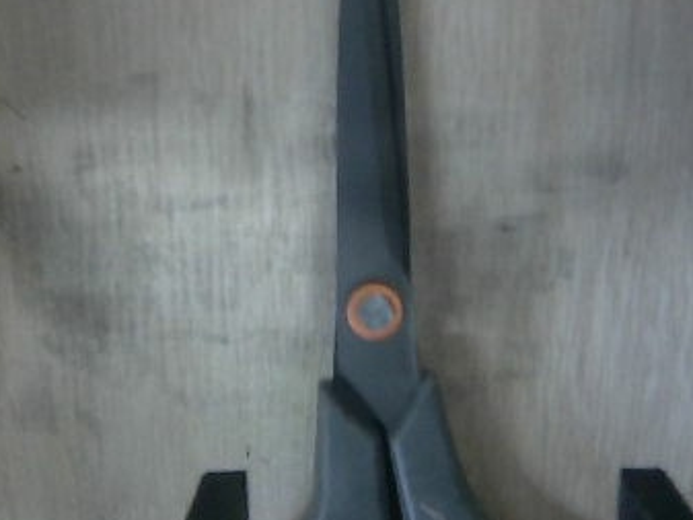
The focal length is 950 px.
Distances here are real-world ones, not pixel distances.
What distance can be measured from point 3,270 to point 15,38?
0.045 metres

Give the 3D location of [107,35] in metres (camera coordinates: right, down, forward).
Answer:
(-0.043, -0.041, 0.170)

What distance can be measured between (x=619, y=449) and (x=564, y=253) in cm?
4.5

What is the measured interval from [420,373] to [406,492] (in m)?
0.024

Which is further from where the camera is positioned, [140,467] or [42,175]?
[140,467]

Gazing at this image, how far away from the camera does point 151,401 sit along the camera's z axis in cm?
19.5

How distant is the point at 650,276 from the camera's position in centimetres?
18.6

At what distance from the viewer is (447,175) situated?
7.04 inches

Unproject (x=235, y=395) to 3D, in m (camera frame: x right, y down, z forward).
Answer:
(-0.022, 0.027, 0.195)

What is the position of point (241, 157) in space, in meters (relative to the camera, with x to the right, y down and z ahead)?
(-0.020, -0.019, 0.178)

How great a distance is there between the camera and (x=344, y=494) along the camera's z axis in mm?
194

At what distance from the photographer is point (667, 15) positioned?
0.168 metres

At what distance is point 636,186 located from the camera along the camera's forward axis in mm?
179

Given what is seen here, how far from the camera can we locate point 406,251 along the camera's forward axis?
0.599ft

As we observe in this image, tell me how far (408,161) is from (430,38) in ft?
0.077

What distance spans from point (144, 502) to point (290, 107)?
8.9 cm

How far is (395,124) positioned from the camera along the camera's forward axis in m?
0.172

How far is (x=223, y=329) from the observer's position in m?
0.190

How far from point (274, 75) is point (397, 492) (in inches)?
3.41

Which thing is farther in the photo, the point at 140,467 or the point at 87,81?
the point at 140,467

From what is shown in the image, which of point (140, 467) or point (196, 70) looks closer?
point (196, 70)
